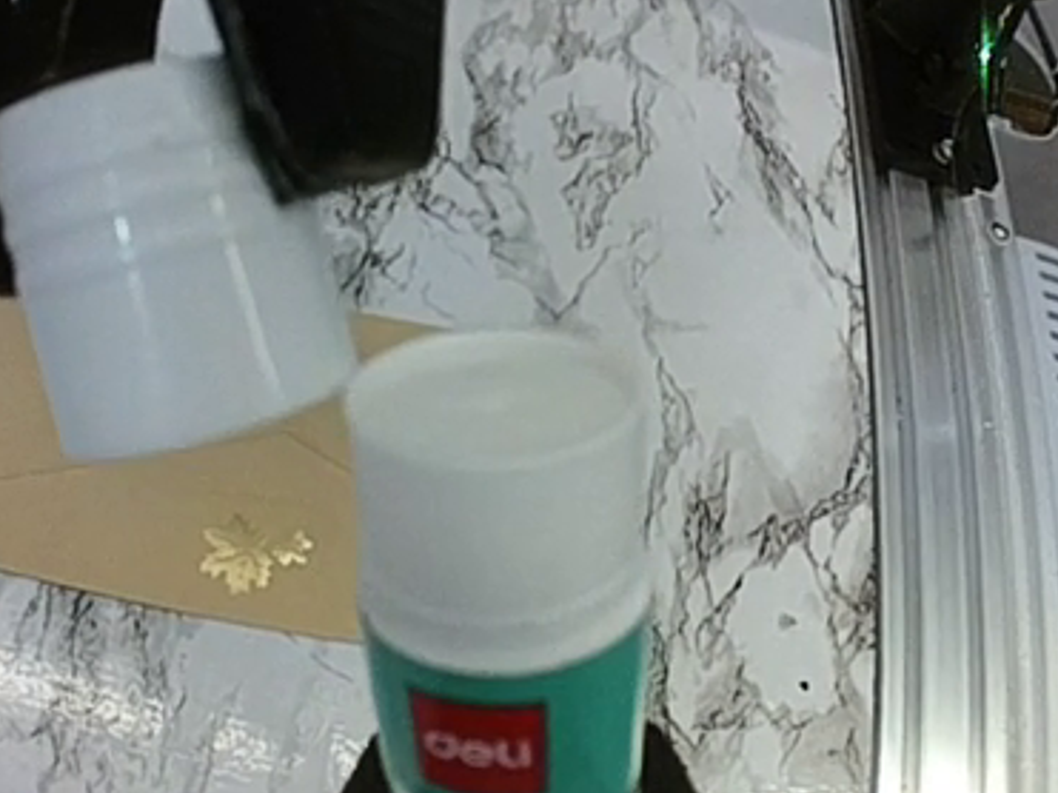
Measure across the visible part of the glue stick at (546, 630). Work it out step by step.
Physical span ≈ 1.7 cm
Edge pixels: (360, 630), (651, 630)
Span in the image = 651 − 360 = 291 px
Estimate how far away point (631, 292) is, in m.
0.352
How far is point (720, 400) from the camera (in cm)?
33.6
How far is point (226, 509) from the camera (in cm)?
27.9
